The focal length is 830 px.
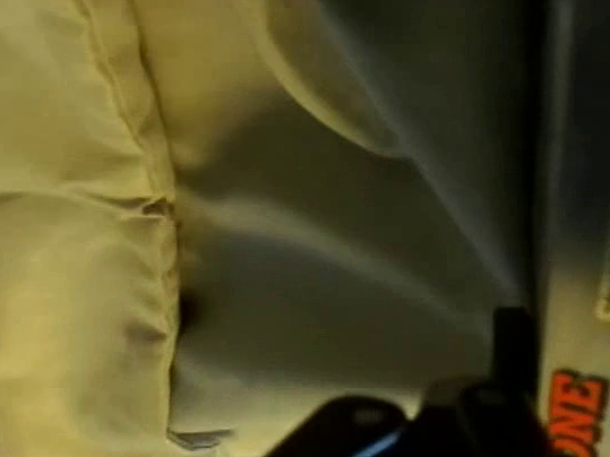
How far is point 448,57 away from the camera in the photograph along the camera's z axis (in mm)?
146

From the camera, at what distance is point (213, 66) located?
0.25 meters

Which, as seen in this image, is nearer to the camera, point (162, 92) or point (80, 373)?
point (162, 92)

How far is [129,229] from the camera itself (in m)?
0.28

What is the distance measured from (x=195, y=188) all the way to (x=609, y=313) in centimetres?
17.5

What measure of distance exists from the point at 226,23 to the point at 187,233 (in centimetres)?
7.8

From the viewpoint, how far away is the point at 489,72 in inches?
5.65

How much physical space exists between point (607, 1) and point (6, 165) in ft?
0.66

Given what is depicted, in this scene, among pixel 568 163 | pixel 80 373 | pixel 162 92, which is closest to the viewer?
pixel 568 163

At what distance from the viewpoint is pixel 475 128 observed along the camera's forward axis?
14.9cm

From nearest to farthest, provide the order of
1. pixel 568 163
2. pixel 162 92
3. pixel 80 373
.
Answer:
pixel 568 163, pixel 162 92, pixel 80 373

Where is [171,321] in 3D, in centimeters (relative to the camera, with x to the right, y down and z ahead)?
(-4.7, 3.4, 30.9)

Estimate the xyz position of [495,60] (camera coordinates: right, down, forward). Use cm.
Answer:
(3.3, -2.9, 14.2)

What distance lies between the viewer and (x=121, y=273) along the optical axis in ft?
0.96

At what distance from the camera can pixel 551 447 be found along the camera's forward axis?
10.4 cm

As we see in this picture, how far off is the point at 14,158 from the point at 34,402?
0.10 m

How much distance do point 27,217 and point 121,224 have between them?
2.7 cm

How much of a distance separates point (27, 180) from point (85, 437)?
11.4 cm

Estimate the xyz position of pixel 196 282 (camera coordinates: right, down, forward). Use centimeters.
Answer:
(-3.7, 1.9, 30.0)

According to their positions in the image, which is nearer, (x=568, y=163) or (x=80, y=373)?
(x=568, y=163)

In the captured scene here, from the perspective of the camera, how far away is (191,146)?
0.27 m

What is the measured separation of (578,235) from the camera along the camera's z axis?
121 mm
